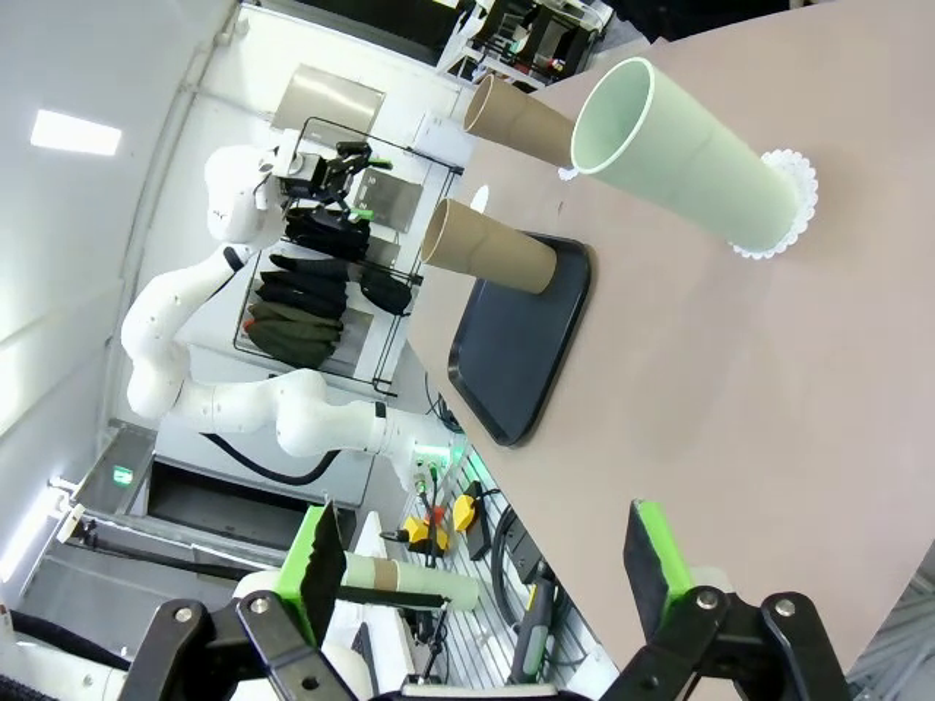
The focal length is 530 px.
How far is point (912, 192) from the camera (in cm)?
23.6
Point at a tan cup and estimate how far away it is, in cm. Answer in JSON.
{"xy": [465, 241], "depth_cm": 60.3}
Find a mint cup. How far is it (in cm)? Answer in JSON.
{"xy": [645, 138], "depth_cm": 27.3}
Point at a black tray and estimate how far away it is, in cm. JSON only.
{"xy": [514, 335], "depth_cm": 71.5}
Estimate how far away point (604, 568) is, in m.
0.43
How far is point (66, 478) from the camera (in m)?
3.22
